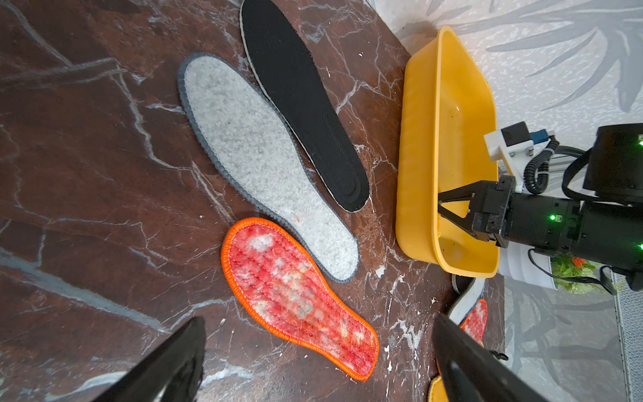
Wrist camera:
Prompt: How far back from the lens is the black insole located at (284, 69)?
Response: 23.7 centimetres.

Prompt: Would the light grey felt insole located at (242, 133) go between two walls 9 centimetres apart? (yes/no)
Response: Yes.

